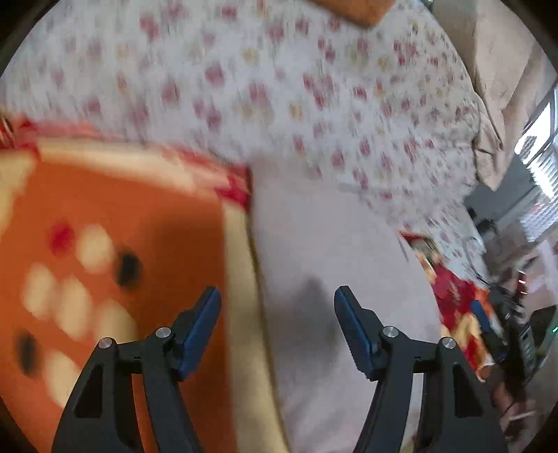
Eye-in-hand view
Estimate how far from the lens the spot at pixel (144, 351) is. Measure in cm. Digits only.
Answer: 6.7
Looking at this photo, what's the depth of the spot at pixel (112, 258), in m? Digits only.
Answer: 0.131
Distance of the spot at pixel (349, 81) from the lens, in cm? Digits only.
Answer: 28.1
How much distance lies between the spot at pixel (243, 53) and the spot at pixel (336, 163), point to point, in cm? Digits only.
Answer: 21.6
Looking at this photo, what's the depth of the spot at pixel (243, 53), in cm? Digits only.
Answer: 20.1
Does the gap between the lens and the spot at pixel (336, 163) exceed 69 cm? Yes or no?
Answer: No
